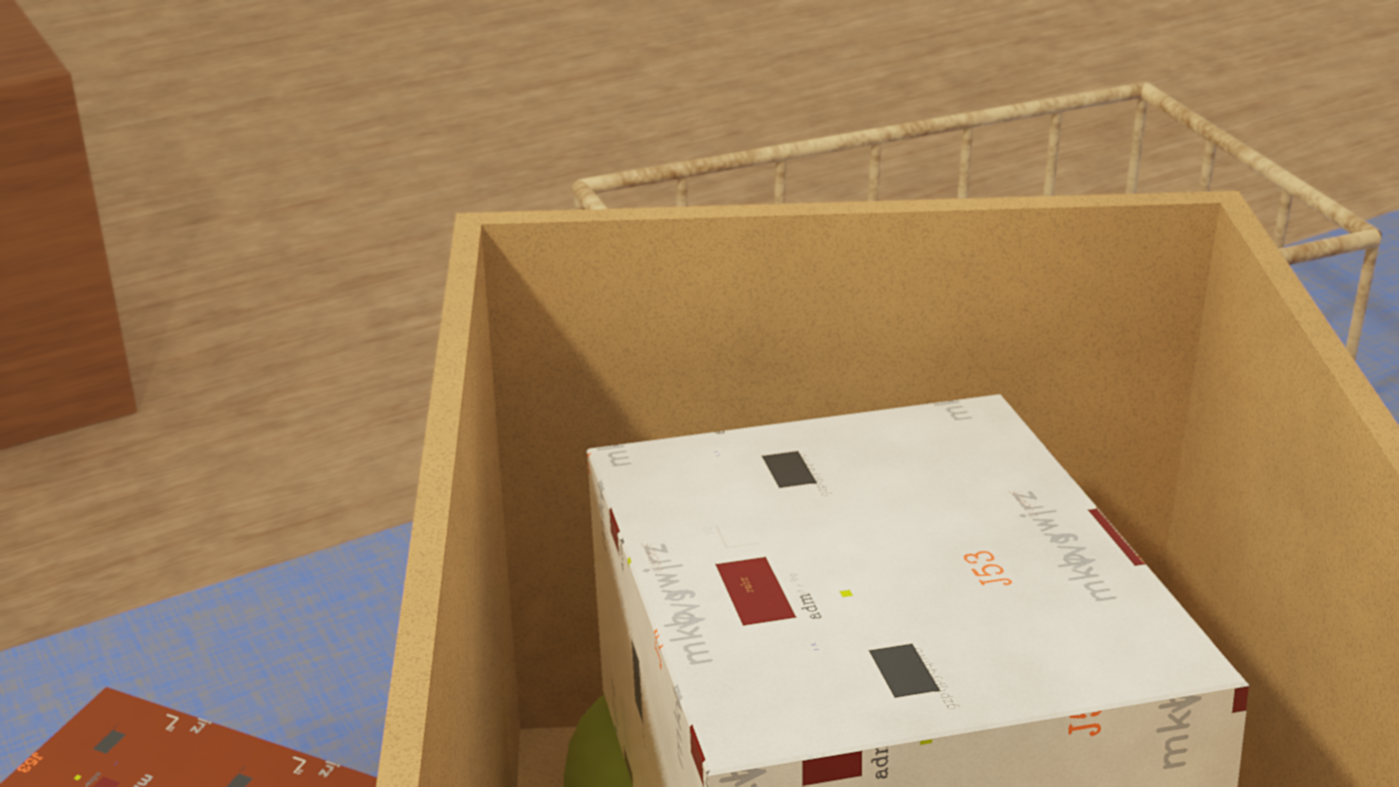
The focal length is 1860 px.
**Question:** Tell me the distance between the camera and the point at (x=666, y=491). In feet, please. Round it.
**Answer:** 2

**Question:** Is the point at (x=1050, y=445) nearer the camera than the box at (x=891, y=614) is?
**Answer:** no

**Question:** Depth to the point at (x=469, y=158), please. In feet, please. Round it.
**Answer:** 10

**Question:** Would you say the point at (x=285, y=284) or the point at (x=830, y=131) is farther from the camera?
**Answer:** point at (x=830, y=131)

**Question:** Please identify which of the point at (x=702, y=338) and the point at (x=821, y=184) is nearest the camera.
**Answer:** point at (x=702, y=338)

**Question:** How far apart are the point at (x=469, y=158) and the point at (x=666, y=491) in real space, point to point? In feet, please. Round it.
**Answer:** 9

**Question:** Please determine how far apart the point at (x=830, y=131) and the point at (x=702, y=338) are. In feet, please. Round it.
**Answer:** 9

